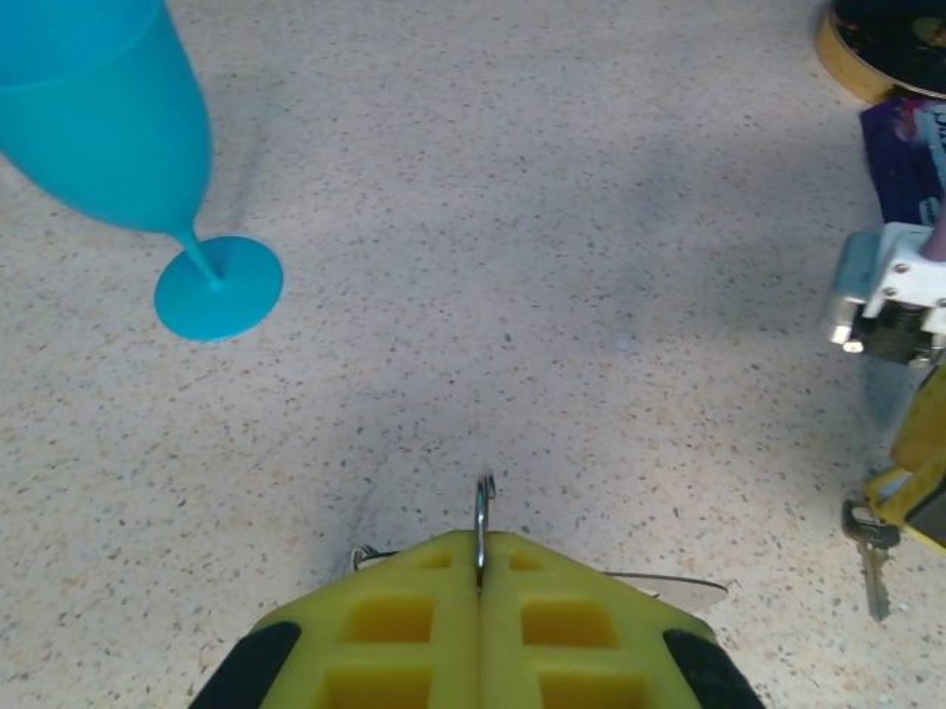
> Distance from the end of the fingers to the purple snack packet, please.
17.5 inches
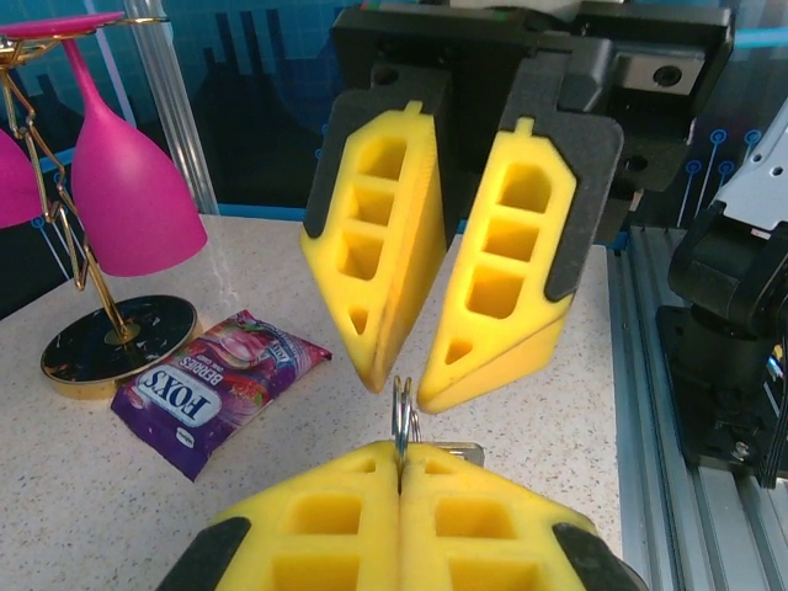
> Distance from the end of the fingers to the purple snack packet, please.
14.2 inches
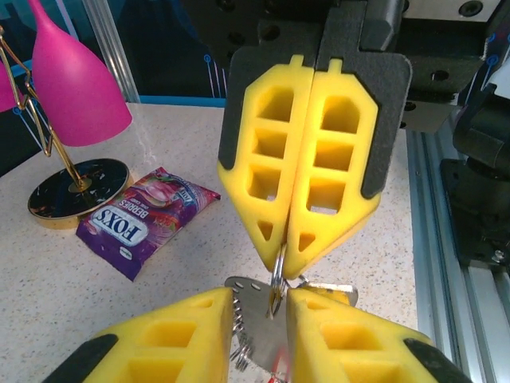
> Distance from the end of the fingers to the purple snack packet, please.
13.5 inches
